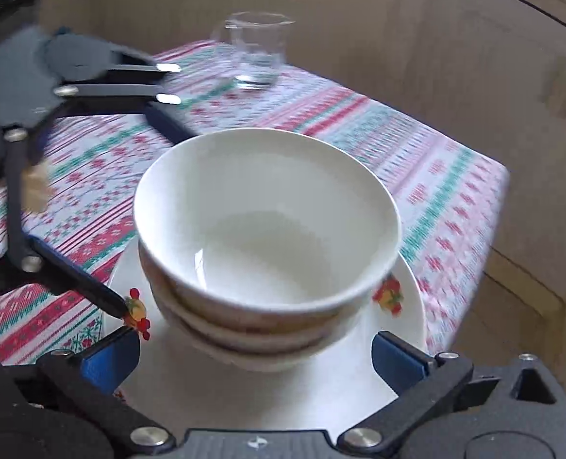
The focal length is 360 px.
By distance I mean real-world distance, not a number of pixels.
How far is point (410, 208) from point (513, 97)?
26.85 inches

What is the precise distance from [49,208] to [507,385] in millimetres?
351

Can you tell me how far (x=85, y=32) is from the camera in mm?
1548

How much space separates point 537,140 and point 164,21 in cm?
142.3

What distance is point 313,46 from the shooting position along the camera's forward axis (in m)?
1.01

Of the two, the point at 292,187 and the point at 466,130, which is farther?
the point at 466,130

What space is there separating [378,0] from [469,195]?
722mm

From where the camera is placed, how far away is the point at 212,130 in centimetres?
39.4

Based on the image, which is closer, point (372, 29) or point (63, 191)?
point (63, 191)

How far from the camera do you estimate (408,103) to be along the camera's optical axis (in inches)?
37.00

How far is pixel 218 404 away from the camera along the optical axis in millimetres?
182

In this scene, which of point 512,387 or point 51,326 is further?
point 51,326

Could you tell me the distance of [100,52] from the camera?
180 mm

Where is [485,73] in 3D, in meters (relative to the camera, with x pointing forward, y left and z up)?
(0.750, -0.514, 0.395)

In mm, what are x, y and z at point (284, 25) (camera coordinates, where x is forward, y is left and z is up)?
(415, -6, 262)

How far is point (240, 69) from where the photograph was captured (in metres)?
0.47

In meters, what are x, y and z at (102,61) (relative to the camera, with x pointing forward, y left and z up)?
(0.178, 0.104, 0.101)

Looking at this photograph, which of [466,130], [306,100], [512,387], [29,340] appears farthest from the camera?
[466,130]

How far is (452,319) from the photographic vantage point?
0.26 m

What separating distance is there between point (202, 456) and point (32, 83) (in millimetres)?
192

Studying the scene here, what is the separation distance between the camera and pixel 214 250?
0.16m

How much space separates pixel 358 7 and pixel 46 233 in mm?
949

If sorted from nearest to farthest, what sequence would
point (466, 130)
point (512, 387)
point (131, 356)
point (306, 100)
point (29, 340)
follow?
1. point (512, 387)
2. point (131, 356)
3. point (29, 340)
4. point (306, 100)
5. point (466, 130)
